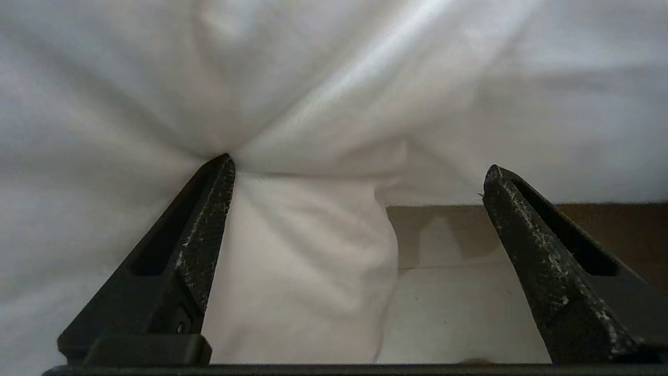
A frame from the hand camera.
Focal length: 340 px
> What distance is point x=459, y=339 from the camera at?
22.2 in
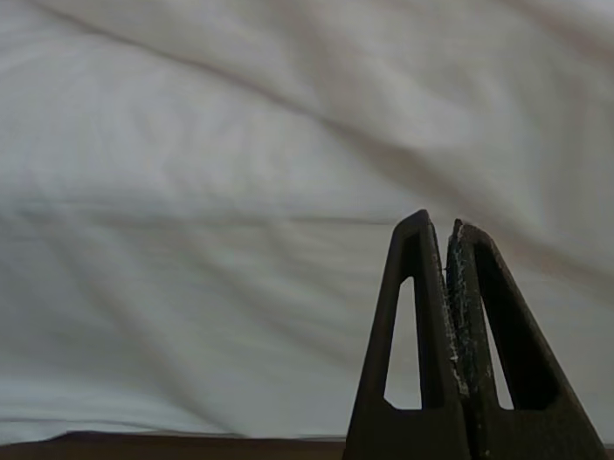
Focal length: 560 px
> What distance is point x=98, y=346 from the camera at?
19.0 in
